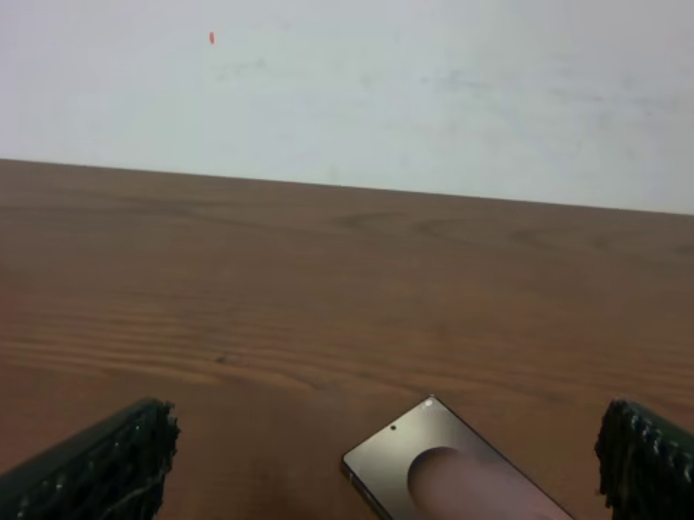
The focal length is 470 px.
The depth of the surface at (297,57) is 0.547 meters.
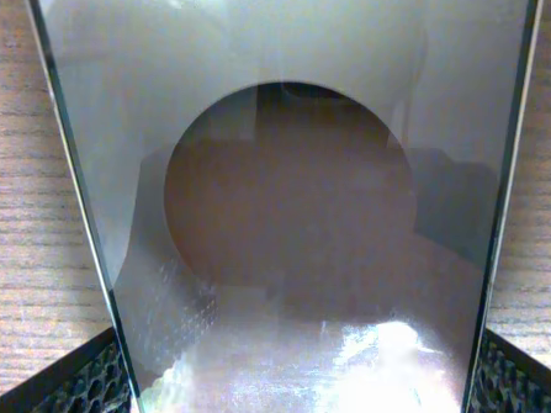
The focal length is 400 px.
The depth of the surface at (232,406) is 0.100 meters.
